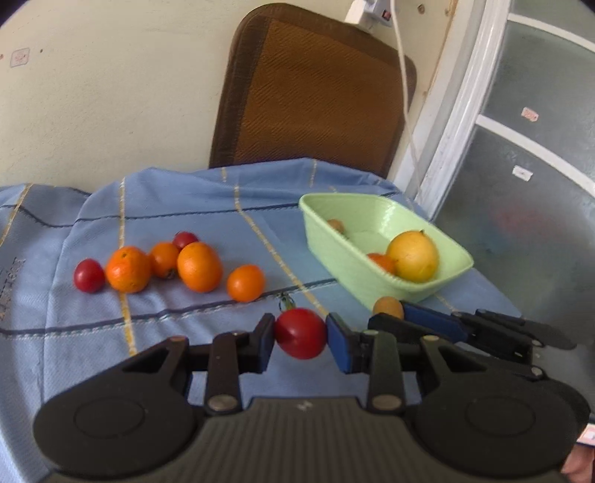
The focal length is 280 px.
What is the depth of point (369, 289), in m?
0.24
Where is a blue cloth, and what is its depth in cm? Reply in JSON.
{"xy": [83, 334], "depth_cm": 14.2}
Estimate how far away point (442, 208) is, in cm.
54.5
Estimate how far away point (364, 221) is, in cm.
37.2
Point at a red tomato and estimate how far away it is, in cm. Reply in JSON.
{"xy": [300, 333], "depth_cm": 13.5}
